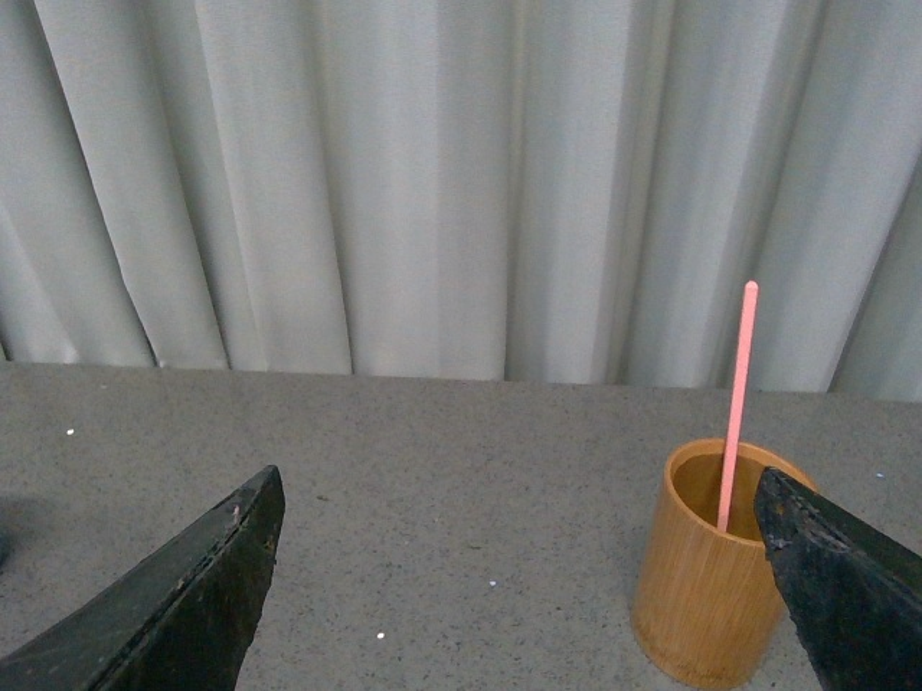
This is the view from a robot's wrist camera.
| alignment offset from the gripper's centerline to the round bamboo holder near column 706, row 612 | 12.6 cm right / 21.0 cm down |
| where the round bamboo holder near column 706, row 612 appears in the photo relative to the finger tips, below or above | below |
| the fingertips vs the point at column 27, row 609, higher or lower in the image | higher |
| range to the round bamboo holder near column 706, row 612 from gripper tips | 27.5 cm |
